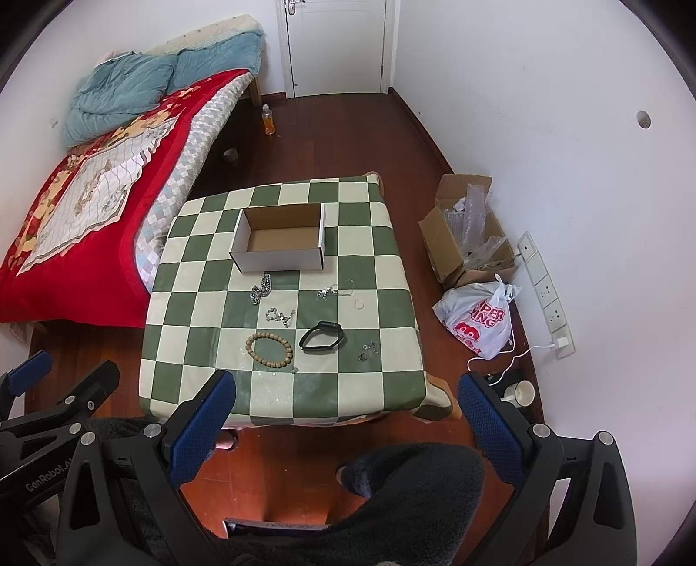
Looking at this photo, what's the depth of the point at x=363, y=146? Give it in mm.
1462
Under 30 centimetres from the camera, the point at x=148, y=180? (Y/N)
N
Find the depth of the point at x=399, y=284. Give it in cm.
51.7
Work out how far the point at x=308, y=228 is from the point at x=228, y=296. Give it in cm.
22.6
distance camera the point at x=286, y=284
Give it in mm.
514
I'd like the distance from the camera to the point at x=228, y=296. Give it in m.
0.502
